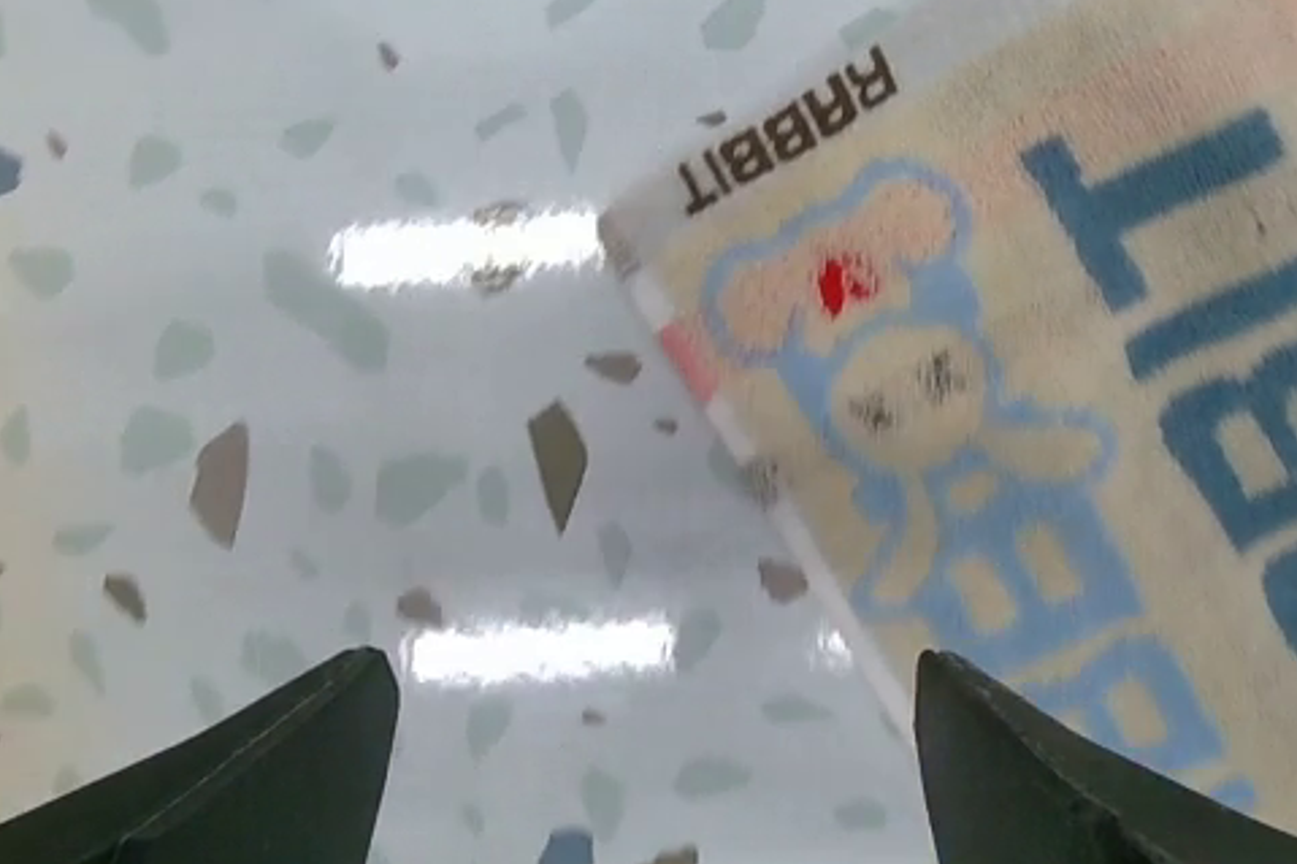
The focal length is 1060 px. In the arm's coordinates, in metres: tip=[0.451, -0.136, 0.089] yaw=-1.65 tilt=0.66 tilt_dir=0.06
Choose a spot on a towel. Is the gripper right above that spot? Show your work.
Towel: pixel (1108, 318)
Spot straight below the gripper: (701, 548)
Offset right in the picture ~ 0.079 m
Offset up in the picture ~ 0.048 m
Picture right, in the arm's axes = (cos(yaw), sin(yaw)) = (cos(-1.65), sin(-1.65)) = (-0.079, -0.997)
Picture up, in the arm's axes = (-sin(yaw), cos(yaw)) = (0.997, -0.079)
Move = offset right * picture right + offset up * picture up = 0.079 * (-0.079, -0.997) + 0.048 * (0.997, -0.079) = (0.042, -0.083) m
New position = tip + move = (0.451, -0.136) + (0.042, -0.083) = (0.493, -0.219) m
Length of the move = sqrt(0.042**2 + (-0.083)**2) = 0.093 m
Lined up (within 0.02 m)? 0.093 >= 0.02, so no
